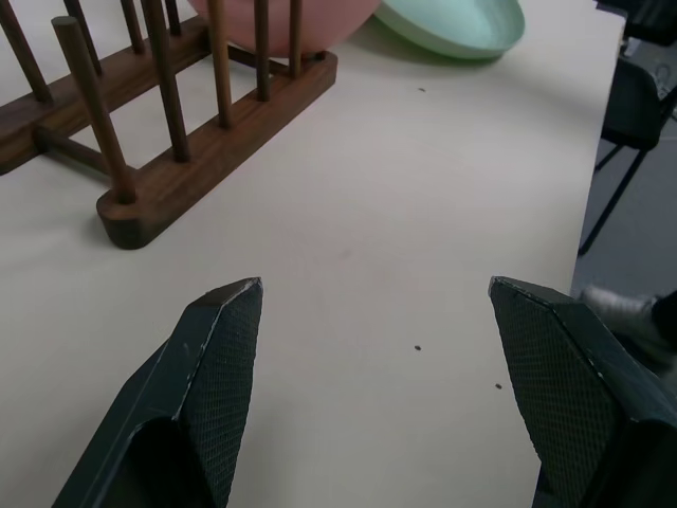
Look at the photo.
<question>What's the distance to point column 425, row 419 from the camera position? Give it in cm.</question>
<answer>The depth is 14.9cm.</answer>
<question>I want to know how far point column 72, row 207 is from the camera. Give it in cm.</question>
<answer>19.7cm or so.</answer>
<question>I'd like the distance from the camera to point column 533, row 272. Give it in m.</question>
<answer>Around 0.207m.</answer>
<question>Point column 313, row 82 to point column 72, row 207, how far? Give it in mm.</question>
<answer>About 164mm, straight-line.</answer>
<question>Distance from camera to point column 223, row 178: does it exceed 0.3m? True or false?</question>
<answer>False.</answer>
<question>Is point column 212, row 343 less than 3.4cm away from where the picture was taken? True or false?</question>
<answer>False.</answer>
